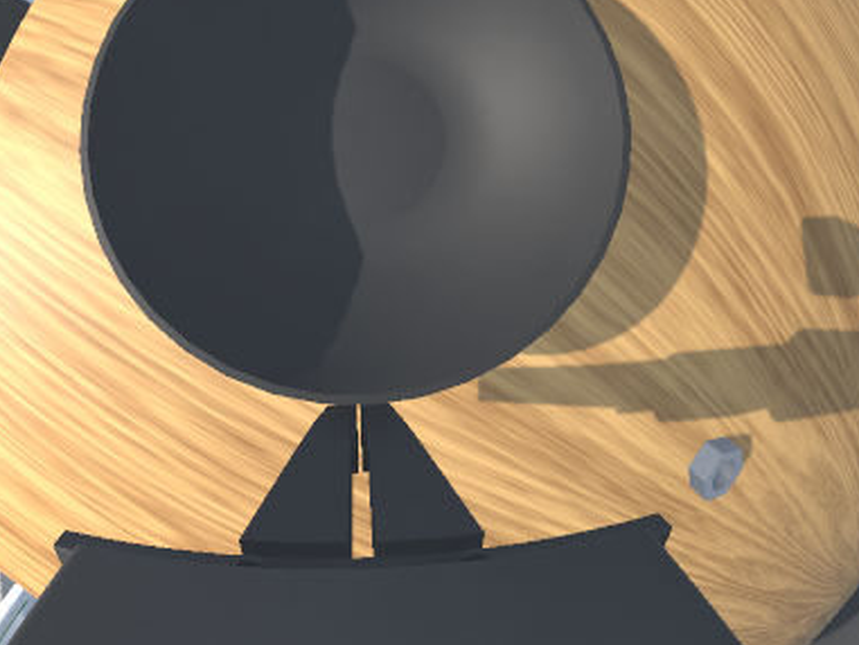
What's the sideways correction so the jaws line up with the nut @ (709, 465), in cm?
right by 19.5
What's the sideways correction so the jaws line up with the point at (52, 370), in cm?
left by 14.7
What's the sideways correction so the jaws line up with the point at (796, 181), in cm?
right by 25.5
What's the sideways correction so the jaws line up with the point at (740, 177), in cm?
right by 19.3
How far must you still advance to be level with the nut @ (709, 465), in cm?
2.3
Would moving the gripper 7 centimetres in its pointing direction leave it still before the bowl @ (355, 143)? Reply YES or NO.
NO
